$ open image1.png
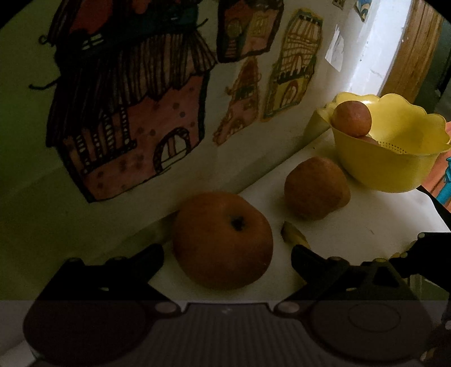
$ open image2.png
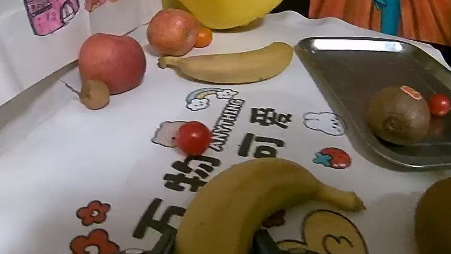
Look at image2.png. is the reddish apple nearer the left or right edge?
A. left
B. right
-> A. left
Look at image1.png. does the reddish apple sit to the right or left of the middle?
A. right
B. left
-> A. right
